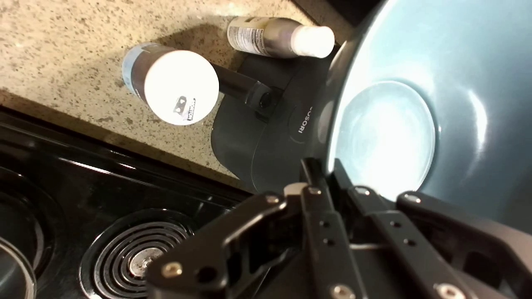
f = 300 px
<question>From the camera's viewpoint, on which side of the bottle seen at [268, 36] is the white-lidded canister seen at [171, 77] not located: right or left?</question>
<answer>right</answer>
<question>To crop this photo so the white-lidded canister is cut out but the bottle seen at [268, 36] stays in, which side should be trimmed: right or left?</question>
<answer>left</answer>
